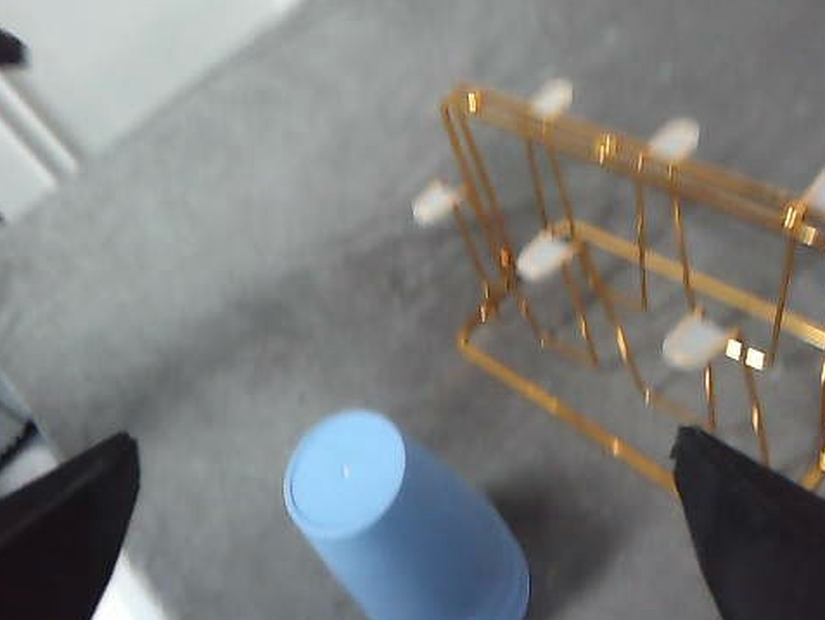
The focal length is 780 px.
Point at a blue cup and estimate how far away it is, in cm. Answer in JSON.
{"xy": [424, 555], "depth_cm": 33.0}
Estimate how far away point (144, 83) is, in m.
1.43
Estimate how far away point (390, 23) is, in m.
0.85
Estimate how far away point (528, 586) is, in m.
0.41
